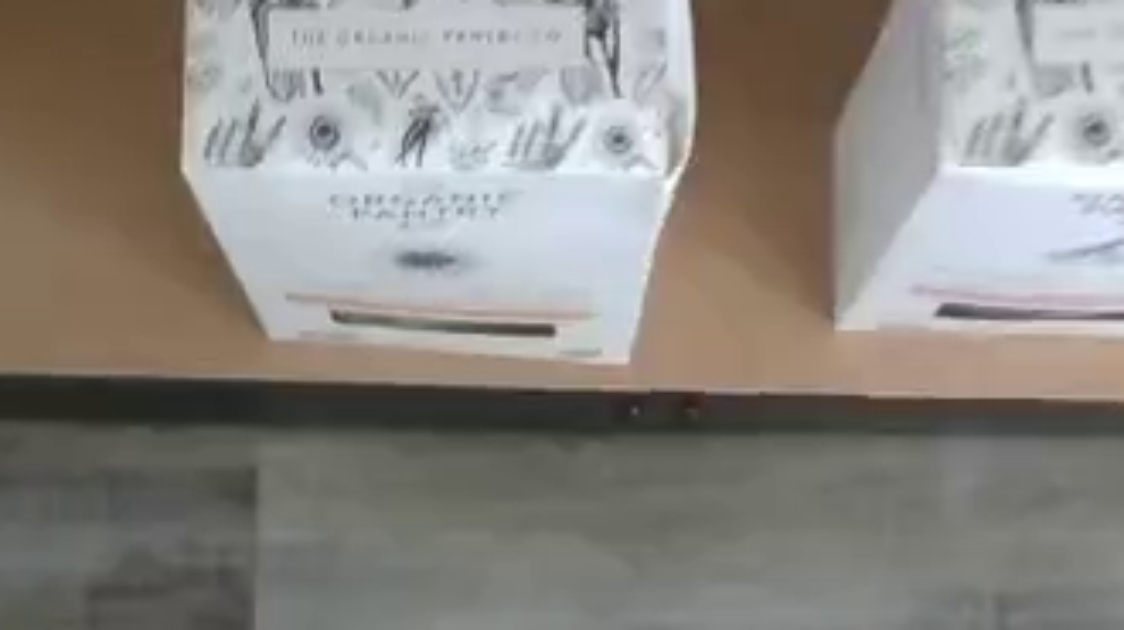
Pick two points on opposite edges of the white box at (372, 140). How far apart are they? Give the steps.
True size ≈ 12.2 cm
Edges: (185, 130), (685, 157)
Apparent size = √((685 - 185)² + (157 - 130)²) = 501 px
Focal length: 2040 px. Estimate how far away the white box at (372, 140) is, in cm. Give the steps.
Depth = focal length · true size / apparent size = 2040 · 12.2 / 501 = 49.7 cm
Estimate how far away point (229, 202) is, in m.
0.527
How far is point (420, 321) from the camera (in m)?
0.635
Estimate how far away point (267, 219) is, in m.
0.539
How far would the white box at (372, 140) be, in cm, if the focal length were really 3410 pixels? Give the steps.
Depth = focal length · true size / apparent size = 3410 · 12.2 / 501 = 83.0 cm
